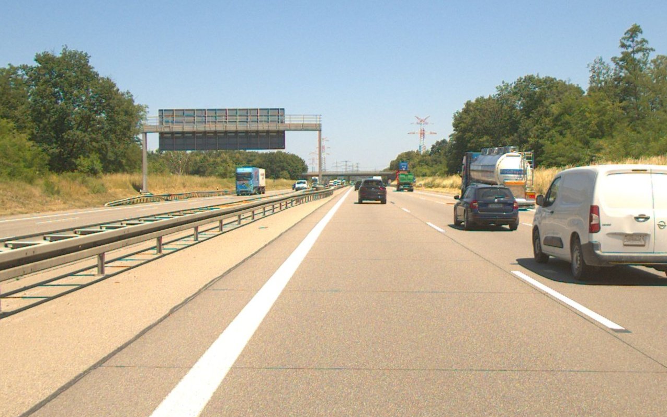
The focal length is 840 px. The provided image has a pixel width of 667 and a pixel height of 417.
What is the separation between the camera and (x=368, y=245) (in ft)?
68.0

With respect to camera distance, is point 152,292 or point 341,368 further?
point 152,292

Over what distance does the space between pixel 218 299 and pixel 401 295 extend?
8.02 ft

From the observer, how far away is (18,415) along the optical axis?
571 centimetres

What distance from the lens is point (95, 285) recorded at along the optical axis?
500 inches

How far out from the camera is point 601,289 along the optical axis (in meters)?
12.4

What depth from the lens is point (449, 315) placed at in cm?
984

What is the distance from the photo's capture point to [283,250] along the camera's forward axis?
1907cm

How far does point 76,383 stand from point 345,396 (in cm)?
206

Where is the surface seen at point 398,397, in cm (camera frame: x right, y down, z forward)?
(47, 130, 610)

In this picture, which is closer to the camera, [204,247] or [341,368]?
[341,368]

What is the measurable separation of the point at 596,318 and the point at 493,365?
3.03 metres

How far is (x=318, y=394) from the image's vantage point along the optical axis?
6172 millimetres

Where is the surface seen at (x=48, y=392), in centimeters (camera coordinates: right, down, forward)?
(-207, 127, 630)

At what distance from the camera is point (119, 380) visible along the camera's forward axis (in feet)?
21.9

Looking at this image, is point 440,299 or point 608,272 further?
point 608,272

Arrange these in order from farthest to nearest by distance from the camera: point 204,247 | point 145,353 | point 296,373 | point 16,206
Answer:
1. point 16,206
2. point 204,247
3. point 145,353
4. point 296,373

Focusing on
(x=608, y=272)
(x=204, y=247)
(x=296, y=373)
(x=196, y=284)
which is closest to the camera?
(x=296, y=373)

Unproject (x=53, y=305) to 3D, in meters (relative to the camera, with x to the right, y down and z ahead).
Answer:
(-3.45, 1.14, 10.67)

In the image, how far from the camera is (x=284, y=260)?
658 inches

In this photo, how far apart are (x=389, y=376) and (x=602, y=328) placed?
332cm

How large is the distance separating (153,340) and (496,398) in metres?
3.68

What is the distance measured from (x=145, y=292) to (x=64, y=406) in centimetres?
596
